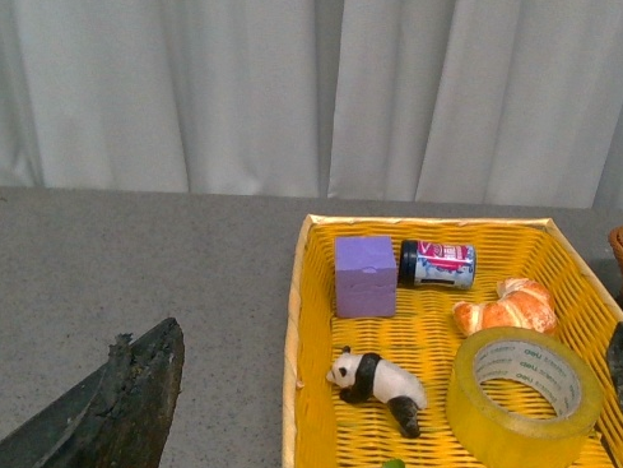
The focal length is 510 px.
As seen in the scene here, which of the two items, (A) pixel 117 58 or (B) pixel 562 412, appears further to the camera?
(A) pixel 117 58

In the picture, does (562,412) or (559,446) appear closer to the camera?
(559,446)

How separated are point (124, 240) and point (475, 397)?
1.489 ft

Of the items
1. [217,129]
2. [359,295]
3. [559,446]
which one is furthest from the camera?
[217,129]

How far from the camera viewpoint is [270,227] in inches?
26.12

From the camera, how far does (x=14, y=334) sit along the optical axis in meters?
0.496

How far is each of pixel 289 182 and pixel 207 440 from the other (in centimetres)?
40.5

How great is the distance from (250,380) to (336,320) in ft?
0.346

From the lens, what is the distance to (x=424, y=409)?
414mm

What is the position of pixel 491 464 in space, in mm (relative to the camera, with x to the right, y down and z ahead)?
(132, 170, 360)

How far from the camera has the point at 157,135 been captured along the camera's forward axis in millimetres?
687

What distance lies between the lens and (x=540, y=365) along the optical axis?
41.1 cm

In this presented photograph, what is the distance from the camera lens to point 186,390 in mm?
437

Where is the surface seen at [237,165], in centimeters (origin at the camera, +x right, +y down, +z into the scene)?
(-10.2, -9.6, 72.0)

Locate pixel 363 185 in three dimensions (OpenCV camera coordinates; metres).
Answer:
(0.075, -0.068, 0.720)

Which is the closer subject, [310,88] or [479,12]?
[479,12]

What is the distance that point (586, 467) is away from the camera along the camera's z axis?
14.41 inches

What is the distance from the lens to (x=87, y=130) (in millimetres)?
695

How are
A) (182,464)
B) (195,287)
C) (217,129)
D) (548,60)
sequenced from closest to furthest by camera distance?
(182,464) < (195,287) < (548,60) < (217,129)

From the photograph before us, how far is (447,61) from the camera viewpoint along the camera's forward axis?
1.985 feet

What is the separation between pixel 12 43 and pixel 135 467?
2.362 feet

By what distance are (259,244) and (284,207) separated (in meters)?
0.098

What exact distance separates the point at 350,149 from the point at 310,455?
44.2cm
